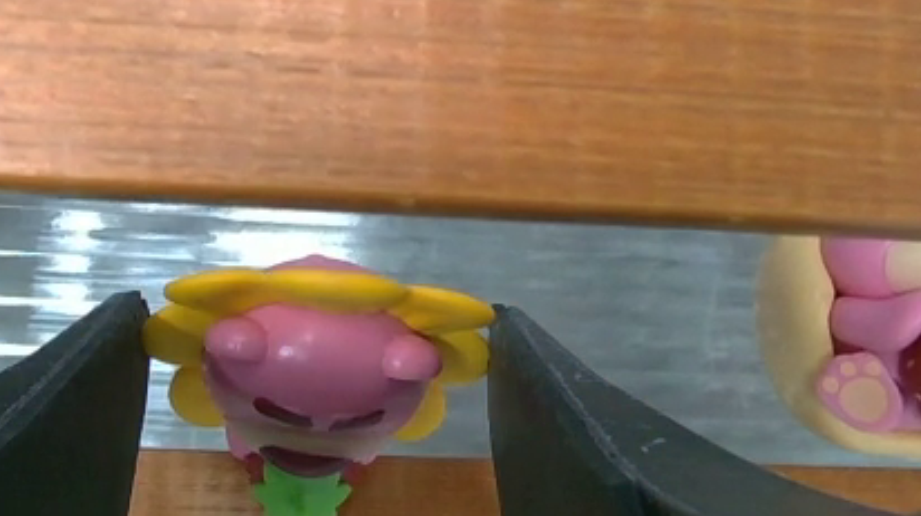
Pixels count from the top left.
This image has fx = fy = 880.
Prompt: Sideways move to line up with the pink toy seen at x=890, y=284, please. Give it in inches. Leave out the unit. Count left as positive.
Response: -4

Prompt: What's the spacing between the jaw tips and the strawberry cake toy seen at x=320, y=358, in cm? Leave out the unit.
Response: 2

